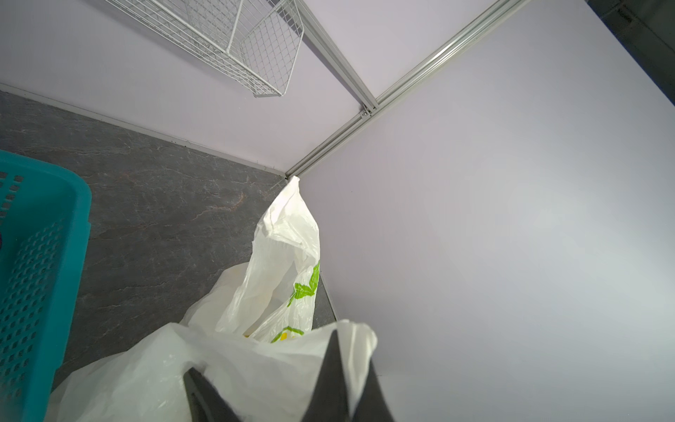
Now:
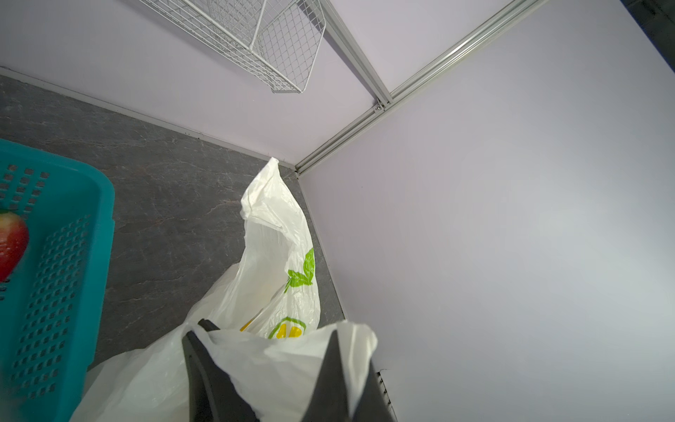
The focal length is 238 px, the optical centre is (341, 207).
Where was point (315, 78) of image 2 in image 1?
[300, 85]
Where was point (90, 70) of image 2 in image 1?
[72, 79]
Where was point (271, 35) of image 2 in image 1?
[253, 42]
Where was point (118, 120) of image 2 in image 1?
[101, 128]
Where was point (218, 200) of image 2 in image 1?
[204, 207]
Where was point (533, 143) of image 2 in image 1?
[515, 142]
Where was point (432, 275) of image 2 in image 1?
[424, 276]
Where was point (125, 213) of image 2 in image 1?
[106, 219]
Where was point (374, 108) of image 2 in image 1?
[361, 113]
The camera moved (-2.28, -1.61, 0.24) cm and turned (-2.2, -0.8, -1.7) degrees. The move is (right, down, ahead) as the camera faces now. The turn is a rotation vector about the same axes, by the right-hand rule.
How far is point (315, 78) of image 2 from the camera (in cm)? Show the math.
Same point in image 1: (300, 85)
Lens distortion: small, but non-square pixels can throw off triangulation
Depth ≈ 59.8 cm
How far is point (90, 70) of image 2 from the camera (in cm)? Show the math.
Same point in image 1: (72, 79)
Lens distortion: small, but non-square pixels can throw off triangulation
Depth ≈ 39.2 cm
